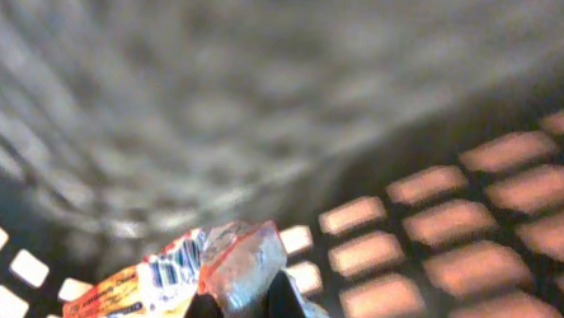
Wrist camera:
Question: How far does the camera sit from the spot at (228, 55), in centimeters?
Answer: 17.8 centimeters.

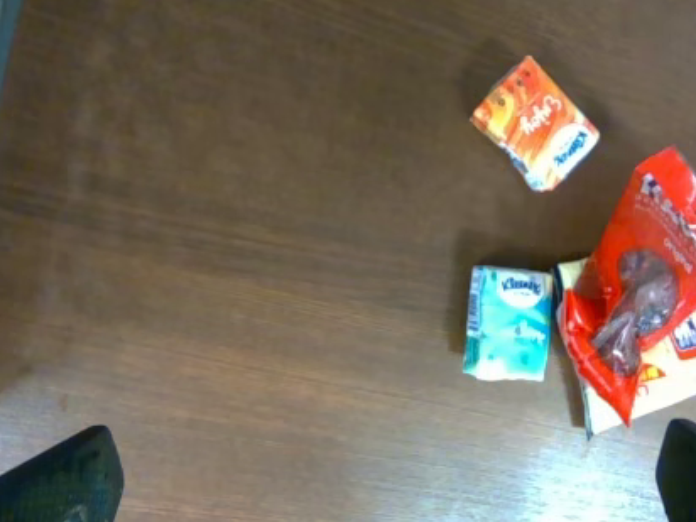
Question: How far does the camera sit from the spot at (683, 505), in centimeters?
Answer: 8.4 centimeters.

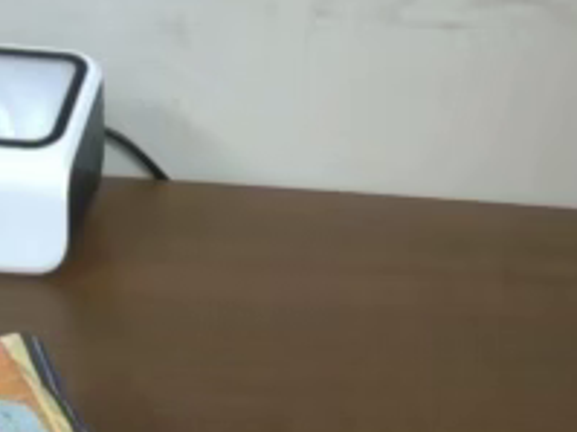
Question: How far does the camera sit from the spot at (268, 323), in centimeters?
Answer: 47.6 centimeters.

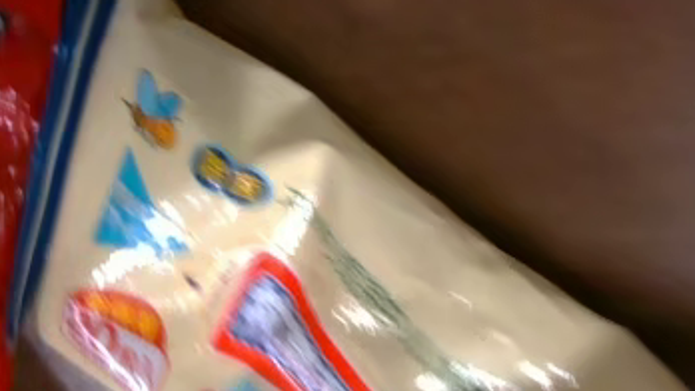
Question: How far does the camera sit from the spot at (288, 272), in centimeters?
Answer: 15.8 centimeters.

